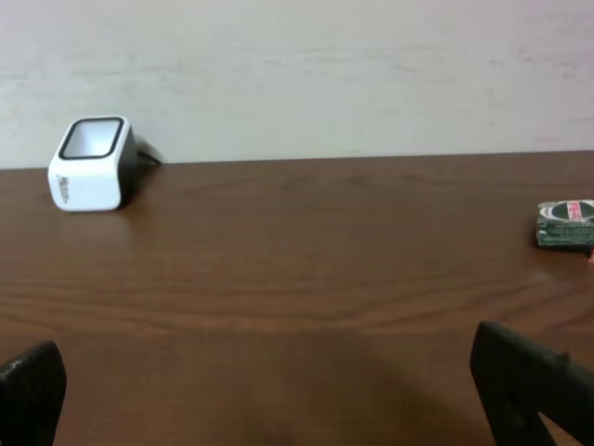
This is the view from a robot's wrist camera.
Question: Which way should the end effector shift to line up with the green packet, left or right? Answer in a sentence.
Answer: In this image, the green packet sits on the gripper's right.

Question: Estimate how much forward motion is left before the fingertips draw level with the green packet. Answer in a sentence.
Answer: The approach-axis offset between the TCP and the green packet is 26.4 cm.

